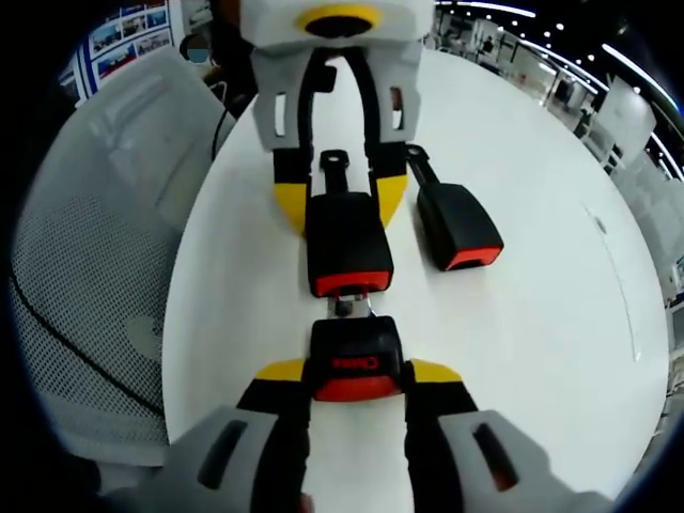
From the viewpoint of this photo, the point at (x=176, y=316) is 5.2 in away.
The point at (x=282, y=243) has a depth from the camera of 6.5 in.
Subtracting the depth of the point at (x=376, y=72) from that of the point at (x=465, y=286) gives 2.5 in.
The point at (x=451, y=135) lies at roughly 10.1 in from the camera.
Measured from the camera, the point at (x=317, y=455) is 3.8 in away.
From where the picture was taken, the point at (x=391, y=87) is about 3.8 in away.
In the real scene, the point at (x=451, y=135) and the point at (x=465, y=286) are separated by 9.1 in, point to point.
